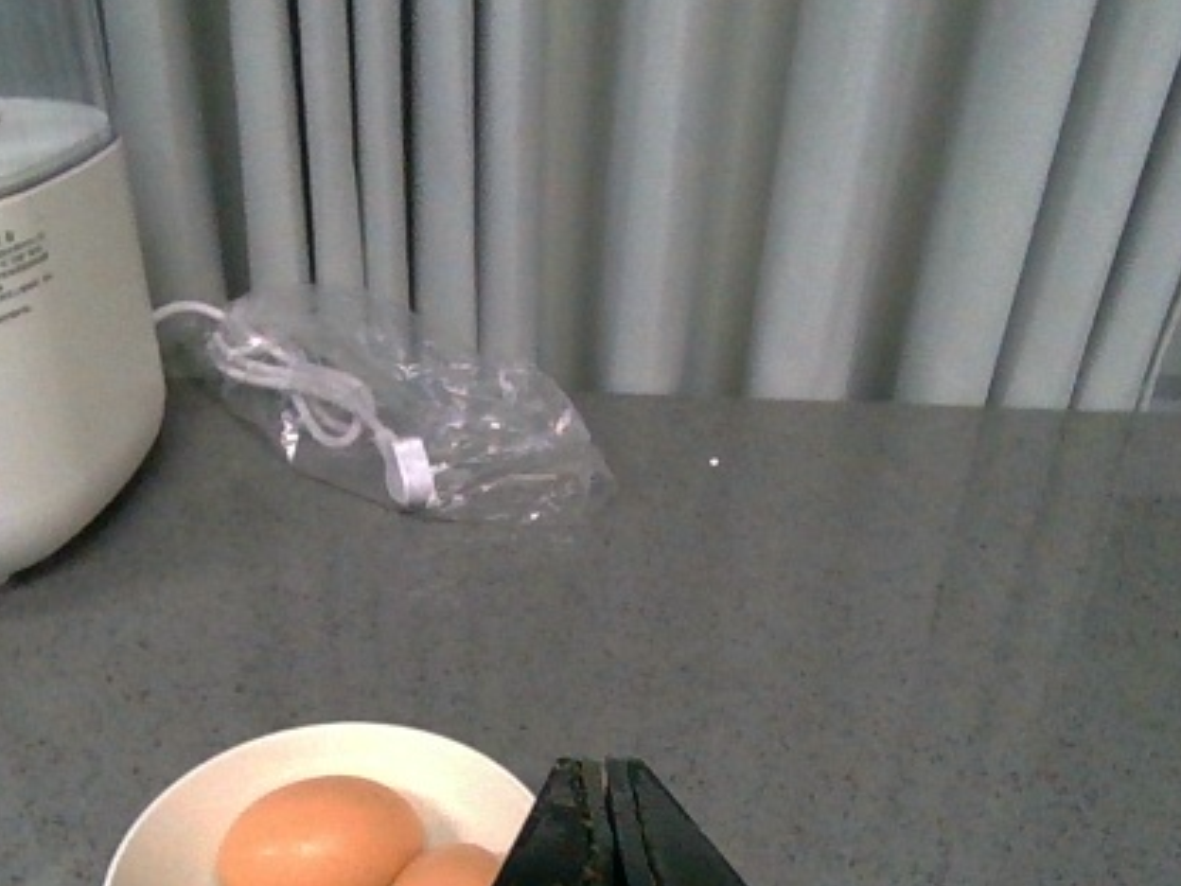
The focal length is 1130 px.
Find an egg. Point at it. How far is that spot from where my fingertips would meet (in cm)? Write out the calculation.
Where the fingertips would meet: at (569, 793), depth: about 10.0 cm
Egg: at (313, 853), depth: about 31.1 cm
Ahead = object depth - fingertip depth = 31.1 - 10.0 = 21.1 cm
Right of the fingertips: about -5.4 cm
Down from the fingertips: about 6.4 cm
Distance = sqrt(ahead^2 + right^2 + down^2) = sqrt(21.1^2 + (-5.4)^2 + 6.4^2) = 22.7 cm
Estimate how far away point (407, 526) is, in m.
0.549
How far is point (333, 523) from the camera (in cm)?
55.1
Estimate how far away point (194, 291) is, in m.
0.672
